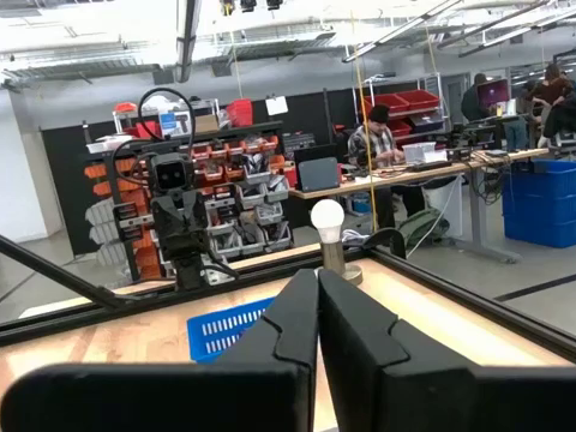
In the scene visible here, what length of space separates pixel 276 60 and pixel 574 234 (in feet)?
11.391

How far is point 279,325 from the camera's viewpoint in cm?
7.0

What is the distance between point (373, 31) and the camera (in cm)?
467.7

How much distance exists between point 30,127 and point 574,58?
6.362 meters

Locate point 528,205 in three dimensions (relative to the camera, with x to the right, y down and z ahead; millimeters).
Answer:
(1799, -76, 2945)

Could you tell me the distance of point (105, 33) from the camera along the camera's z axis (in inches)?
155.39

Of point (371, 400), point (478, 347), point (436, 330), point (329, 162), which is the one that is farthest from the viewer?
point (329, 162)

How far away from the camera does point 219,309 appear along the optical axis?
664mm

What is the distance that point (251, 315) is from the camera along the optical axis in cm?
52.4

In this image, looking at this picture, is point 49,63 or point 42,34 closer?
point 42,34

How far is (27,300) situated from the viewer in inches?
109.91

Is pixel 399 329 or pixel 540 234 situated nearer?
pixel 399 329

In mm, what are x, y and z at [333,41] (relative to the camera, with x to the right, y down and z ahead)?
(533, -2082, 4648)

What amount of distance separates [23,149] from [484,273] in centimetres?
477.5

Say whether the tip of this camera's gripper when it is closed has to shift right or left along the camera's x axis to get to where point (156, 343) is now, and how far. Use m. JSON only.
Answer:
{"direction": "left", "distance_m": 0.203}

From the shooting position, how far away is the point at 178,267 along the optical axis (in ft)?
2.365

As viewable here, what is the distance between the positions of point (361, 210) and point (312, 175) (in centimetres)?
144.5

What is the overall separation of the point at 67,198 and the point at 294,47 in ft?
9.879

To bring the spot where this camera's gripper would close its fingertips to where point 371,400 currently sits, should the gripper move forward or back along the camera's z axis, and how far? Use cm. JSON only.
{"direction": "back", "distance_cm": 4.8}

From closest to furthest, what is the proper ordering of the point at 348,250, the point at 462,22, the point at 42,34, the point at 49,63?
the point at 348,250 < the point at 42,34 < the point at 49,63 < the point at 462,22

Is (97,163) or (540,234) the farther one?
(540,234)

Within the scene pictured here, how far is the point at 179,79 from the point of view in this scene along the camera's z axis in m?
4.526

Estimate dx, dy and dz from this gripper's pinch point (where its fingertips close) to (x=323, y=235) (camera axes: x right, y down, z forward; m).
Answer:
(0.055, 0.016, 0.581)

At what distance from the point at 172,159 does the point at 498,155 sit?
273.2cm

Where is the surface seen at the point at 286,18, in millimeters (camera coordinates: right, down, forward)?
(-24, -2202, 4331)

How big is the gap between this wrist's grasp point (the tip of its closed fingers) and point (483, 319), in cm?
47.7

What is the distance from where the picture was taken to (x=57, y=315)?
697 mm
